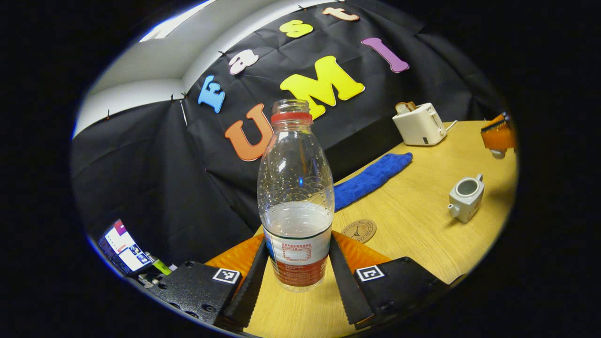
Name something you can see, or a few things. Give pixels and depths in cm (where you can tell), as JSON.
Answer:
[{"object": "small white lid", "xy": [497, 153]}, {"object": "wooden table", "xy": [422, 244]}, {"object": "round coaster", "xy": [359, 231], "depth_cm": 27.1}, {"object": "small white teapot", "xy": [465, 197]}, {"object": "clear water bottle", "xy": [294, 187]}, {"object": "monitor", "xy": [124, 246]}]

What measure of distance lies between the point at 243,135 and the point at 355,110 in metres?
0.554

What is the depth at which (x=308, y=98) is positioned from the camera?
58.4cm

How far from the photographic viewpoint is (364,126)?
21.77 inches

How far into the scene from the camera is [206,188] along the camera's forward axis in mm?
705

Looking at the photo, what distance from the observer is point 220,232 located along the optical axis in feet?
2.075

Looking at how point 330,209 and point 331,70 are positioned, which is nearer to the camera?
point 330,209

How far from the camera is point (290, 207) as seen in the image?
0.292 feet

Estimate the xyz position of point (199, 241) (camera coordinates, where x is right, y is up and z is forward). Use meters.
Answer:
(-0.494, -0.396, 0.530)

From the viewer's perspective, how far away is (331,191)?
0.100 metres

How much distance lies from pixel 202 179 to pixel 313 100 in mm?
747

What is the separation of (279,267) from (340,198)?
1.281 feet

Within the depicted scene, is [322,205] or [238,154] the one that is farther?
[238,154]

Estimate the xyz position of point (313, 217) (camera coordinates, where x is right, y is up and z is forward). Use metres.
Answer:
(0.009, -0.034, 0.091)

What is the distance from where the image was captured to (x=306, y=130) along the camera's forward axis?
9.7 cm

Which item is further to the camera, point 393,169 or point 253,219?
point 253,219

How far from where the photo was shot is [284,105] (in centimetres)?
9.1

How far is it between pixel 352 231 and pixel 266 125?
617mm
